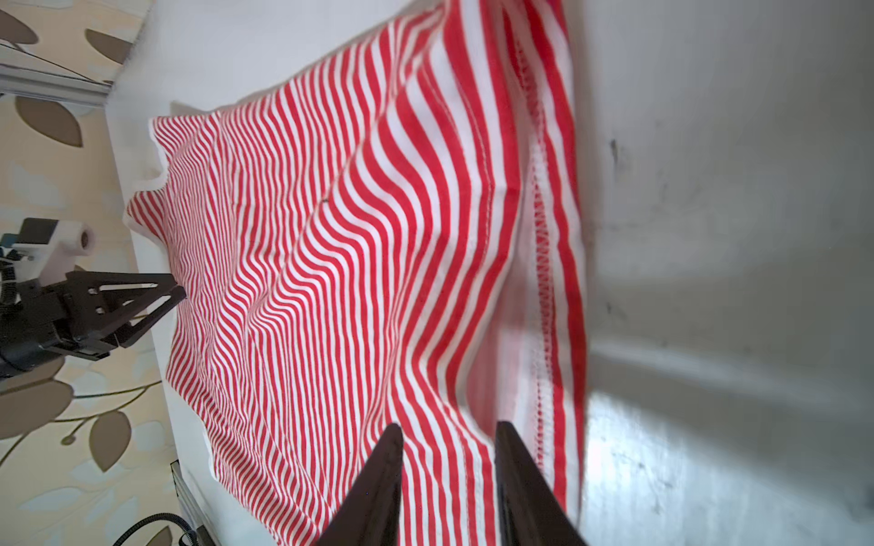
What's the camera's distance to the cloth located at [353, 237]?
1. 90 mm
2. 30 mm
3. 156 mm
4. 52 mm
3. 156 mm
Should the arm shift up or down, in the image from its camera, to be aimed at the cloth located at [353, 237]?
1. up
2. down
1. up
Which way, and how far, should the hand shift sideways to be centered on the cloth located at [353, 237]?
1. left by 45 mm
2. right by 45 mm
1. left by 45 mm
